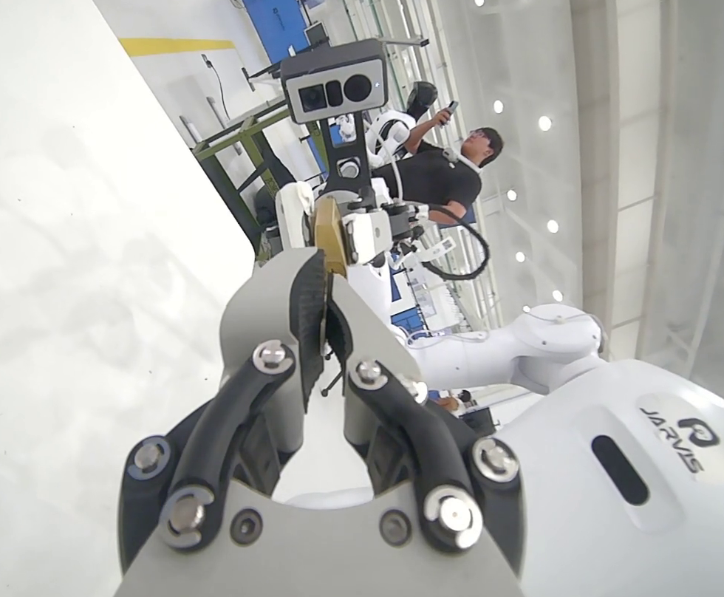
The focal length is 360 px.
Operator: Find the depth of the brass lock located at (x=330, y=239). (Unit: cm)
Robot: approximately 14.4cm
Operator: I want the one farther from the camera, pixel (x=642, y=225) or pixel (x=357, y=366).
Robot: pixel (x=642, y=225)
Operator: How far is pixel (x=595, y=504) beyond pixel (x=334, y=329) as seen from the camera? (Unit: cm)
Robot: approximately 22.9cm
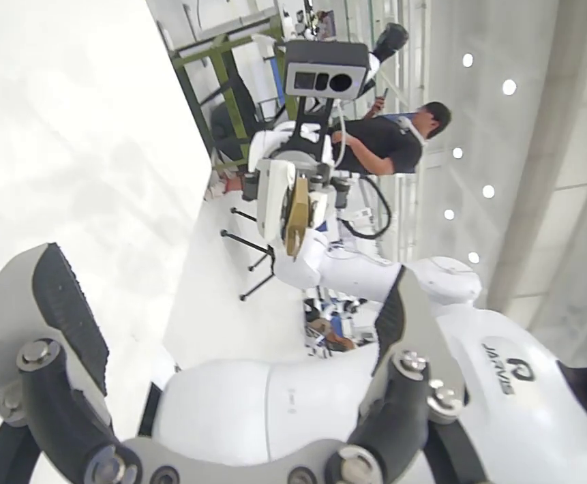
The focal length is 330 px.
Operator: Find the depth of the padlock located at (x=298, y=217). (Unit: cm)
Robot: approximately 21.1cm
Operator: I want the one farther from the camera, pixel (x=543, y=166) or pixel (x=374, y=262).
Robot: pixel (x=543, y=166)
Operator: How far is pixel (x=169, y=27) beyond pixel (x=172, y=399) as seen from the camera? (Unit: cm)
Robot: approximately 167.2cm
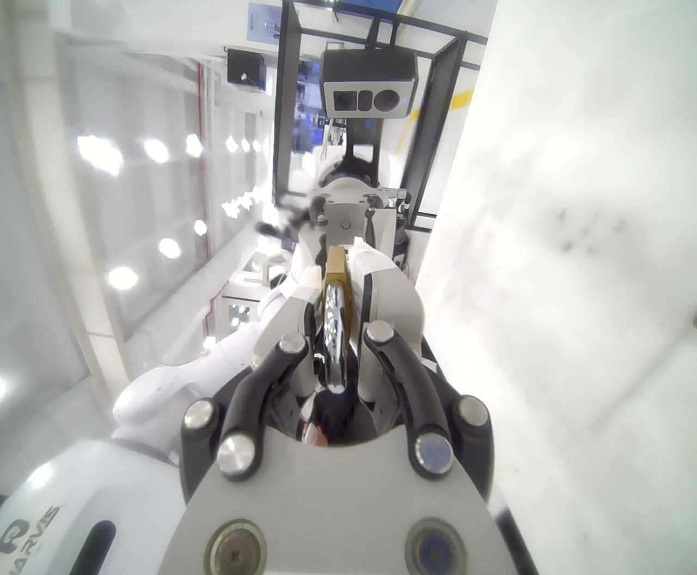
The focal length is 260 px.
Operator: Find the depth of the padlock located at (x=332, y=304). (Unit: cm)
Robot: approximately 9.7cm
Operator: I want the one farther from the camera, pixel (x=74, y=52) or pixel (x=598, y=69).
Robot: pixel (x=74, y=52)
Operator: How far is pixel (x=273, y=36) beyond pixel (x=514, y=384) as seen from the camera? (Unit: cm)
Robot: approximately 302.8cm
